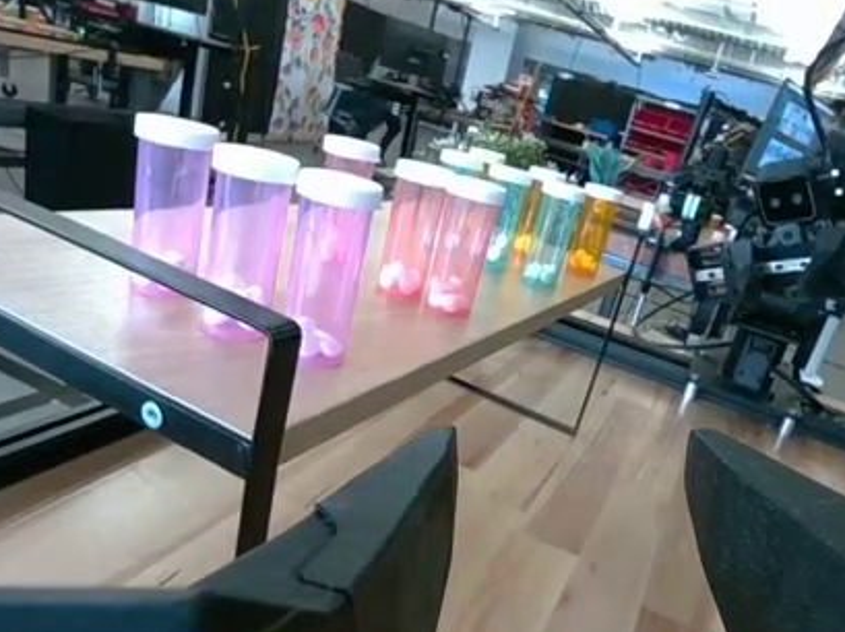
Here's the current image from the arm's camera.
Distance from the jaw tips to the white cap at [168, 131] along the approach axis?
143 millimeters.

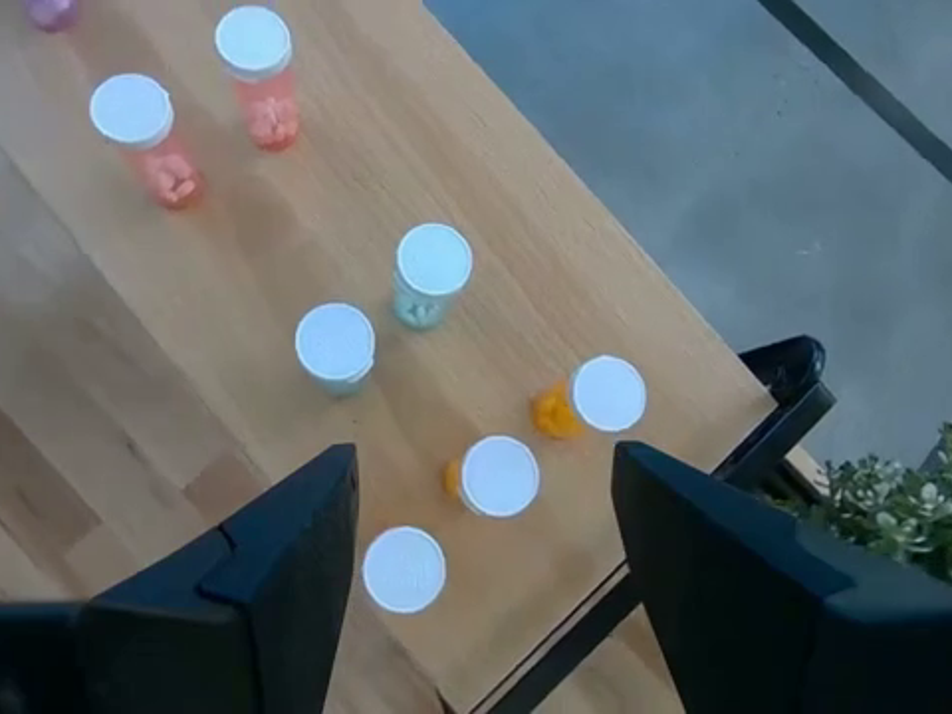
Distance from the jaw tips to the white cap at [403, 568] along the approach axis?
71 millimeters.

